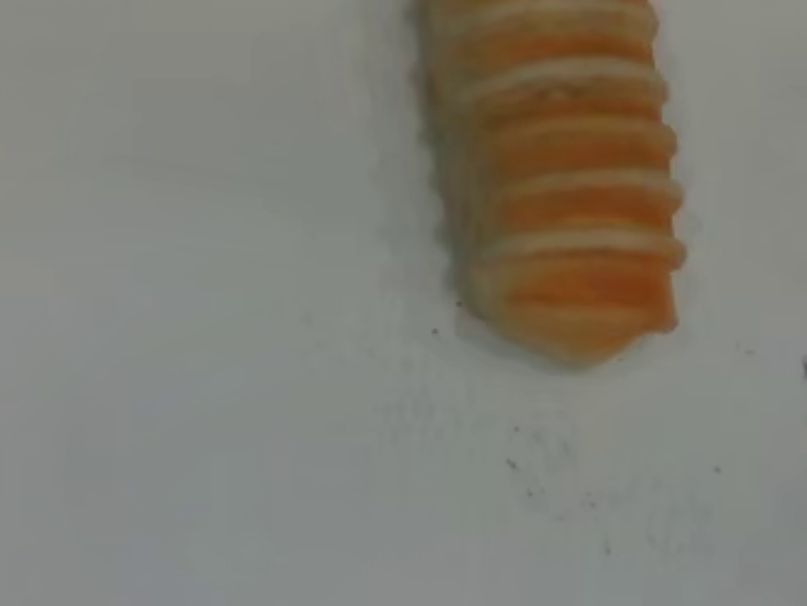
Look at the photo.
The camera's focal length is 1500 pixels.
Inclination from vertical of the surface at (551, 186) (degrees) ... 77
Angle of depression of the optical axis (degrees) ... 71
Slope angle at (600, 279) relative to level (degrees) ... 17
